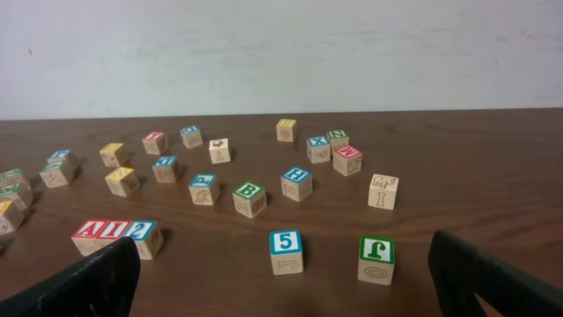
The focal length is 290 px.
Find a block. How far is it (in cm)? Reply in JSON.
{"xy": [376, 265], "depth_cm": 25.3}
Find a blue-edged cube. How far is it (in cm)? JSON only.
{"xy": [297, 176], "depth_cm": 37.0}
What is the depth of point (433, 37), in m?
0.513
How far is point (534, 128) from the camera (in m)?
0.485
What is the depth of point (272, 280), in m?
0.278
